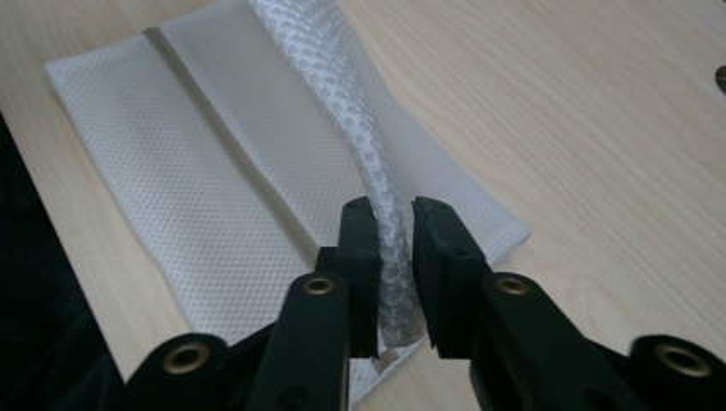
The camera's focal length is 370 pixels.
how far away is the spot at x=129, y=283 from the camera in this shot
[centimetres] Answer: 22.3 centimetres
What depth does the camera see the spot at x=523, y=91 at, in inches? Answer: 11.9 inches
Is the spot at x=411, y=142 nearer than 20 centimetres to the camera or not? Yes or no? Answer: no
